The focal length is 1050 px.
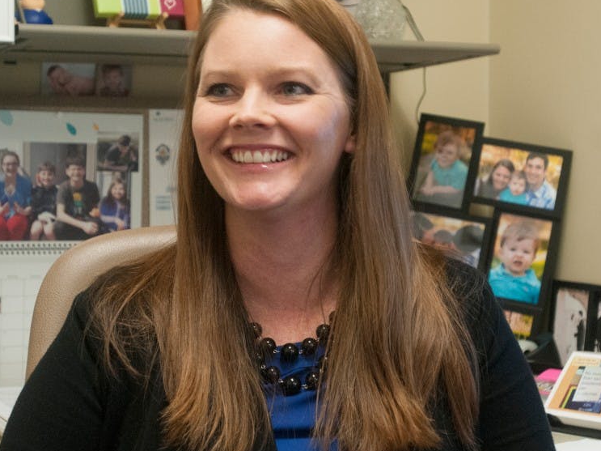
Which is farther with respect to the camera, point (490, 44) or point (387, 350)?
point (490, 44)

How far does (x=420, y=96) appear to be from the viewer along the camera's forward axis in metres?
2.48

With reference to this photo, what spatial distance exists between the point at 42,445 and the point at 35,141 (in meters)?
1.06

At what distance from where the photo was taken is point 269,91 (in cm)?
123

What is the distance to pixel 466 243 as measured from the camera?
2.35 m

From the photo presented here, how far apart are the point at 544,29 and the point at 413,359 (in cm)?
128

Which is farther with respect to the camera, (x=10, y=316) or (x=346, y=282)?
(x=10, y=316)

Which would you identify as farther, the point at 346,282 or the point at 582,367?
the point at 582,367

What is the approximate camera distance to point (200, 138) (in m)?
1.25

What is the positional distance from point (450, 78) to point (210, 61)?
53.5 inches

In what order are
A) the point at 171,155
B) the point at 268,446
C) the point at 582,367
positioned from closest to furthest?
the point at 268,446 < the point at 582,367 < the point at 171,155

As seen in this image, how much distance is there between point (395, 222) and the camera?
1343mm

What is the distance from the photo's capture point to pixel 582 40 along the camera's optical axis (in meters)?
2.23

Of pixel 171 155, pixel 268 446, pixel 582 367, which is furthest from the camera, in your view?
pixel 171 155

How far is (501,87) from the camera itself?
2.50 m

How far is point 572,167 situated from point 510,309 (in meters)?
0.34

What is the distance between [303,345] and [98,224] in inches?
40.1

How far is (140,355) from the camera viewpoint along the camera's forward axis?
1249mm

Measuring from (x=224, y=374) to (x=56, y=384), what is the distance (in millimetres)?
194

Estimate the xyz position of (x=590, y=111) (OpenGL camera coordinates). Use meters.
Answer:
(0.61, 0.24, -2.21)

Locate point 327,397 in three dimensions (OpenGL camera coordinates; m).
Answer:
(0.03, -0.20, -1.24)

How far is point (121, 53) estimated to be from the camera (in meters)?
2.13

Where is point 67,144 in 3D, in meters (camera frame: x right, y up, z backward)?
(-0.48, 0.17, -2.16)
